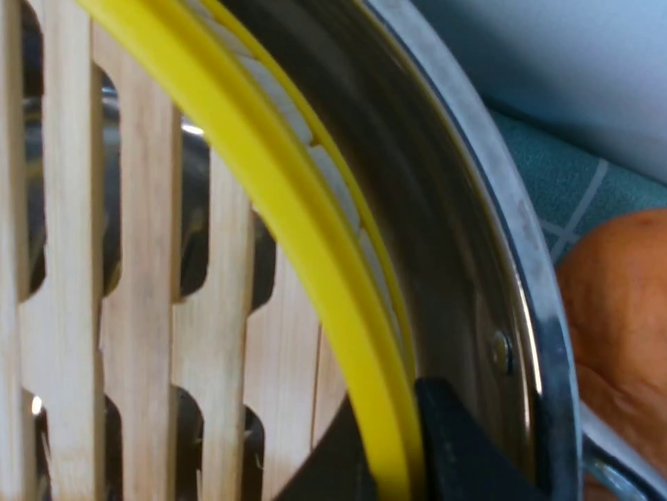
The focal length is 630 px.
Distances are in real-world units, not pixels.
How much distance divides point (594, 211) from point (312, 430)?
0.110 metres

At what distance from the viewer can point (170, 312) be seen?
0.416 ft

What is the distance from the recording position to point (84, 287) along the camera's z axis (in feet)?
0.421

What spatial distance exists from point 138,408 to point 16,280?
3.5cm

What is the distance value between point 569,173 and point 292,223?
0.132 metres

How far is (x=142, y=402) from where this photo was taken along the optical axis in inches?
5.09

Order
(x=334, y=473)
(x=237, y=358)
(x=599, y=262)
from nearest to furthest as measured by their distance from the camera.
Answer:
(x=334, y=473) < (x=237, y=358) < (x=599, y=262)

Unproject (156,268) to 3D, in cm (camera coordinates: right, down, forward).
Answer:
(-3.4, 0.4, 12.6)

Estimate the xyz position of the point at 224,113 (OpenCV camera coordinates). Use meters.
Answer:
(-0.013, -0.016, 0.075)

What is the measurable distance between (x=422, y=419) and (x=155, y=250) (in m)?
0.061

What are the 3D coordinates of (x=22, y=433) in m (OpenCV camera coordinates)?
(-0.064, 0.038, 0.136)

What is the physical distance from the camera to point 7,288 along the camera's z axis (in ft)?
0.427

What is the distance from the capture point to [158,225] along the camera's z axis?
124mm

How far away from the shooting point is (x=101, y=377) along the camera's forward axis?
131 millimetres

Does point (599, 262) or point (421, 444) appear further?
point (599, 262)

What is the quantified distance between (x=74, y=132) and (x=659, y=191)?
0.508 ft

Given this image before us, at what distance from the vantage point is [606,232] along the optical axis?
148mm

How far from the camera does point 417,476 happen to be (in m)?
0.084

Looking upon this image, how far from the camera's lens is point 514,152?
189 mm

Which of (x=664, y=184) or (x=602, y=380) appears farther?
(x=664, y=184)

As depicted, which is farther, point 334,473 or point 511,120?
point 511,120

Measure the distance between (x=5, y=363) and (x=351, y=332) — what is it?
0.282ft

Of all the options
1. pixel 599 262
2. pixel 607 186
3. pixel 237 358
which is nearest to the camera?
pixel 237 358
